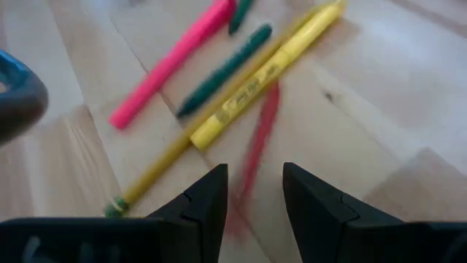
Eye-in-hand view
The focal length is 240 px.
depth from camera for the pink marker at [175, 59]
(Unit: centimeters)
About 15.9cm

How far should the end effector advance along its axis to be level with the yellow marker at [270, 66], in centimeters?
About 4.8cm

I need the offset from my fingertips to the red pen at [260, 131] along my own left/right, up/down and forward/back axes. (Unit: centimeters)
0.3cm right, then 1.4cm up, then 2.2cm forward

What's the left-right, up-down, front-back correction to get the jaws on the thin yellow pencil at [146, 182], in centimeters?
5.6cm left, then 0.9cm down, then 0.9cm forward

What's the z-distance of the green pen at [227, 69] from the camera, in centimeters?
About 15.0cm

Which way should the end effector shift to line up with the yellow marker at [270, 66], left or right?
Right

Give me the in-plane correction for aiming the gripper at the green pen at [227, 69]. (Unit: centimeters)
1.5cm left, then 4.2cm up

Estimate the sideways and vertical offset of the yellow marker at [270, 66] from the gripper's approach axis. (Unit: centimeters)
1.0cm right, then 4.5cm up

